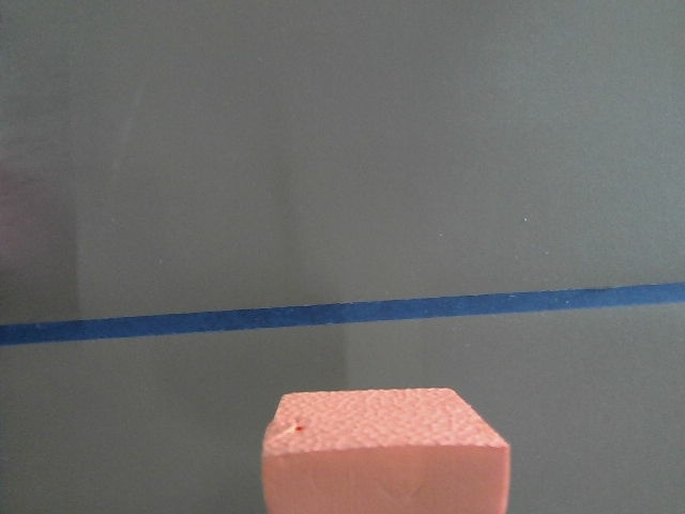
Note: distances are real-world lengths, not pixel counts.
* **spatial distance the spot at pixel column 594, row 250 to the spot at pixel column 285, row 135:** 164 millimeters.
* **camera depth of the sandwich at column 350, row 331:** Not in the image.
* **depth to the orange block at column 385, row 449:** 107 millimeters.
